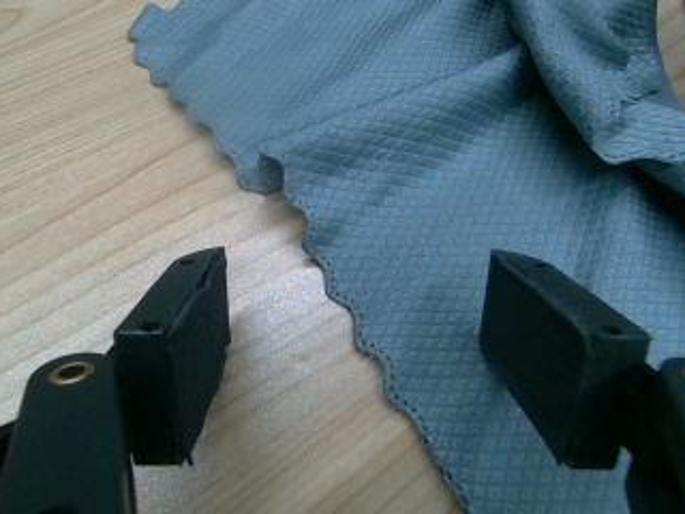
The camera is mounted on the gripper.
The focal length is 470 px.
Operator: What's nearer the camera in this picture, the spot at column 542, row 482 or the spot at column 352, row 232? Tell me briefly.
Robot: Should be the spot at column 542, row 482.
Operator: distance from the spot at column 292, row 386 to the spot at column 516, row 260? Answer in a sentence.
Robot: The distance is about 2.1 in.
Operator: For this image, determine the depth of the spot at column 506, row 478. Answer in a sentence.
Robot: Its depth is about 3.7 in.
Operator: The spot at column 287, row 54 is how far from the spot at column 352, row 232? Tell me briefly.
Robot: About 3.0 in.
